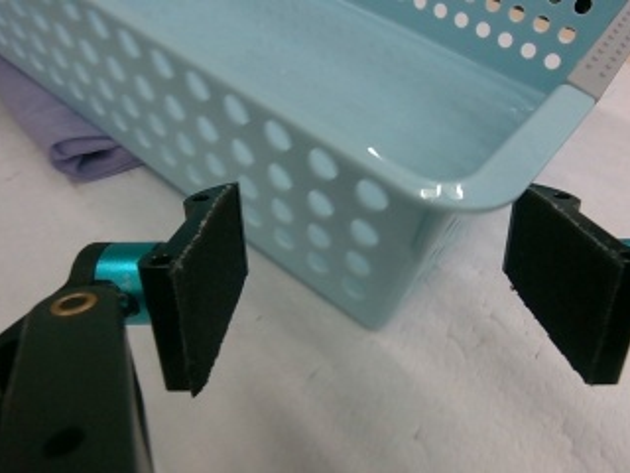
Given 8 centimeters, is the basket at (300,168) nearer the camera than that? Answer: No
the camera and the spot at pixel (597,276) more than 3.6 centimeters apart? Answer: Yes
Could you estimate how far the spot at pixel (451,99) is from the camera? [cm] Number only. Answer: 24.8
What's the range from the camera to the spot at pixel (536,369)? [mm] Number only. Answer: 144
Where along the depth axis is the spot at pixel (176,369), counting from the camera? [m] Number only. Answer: 0.079
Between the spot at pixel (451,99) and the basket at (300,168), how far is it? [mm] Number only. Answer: 174
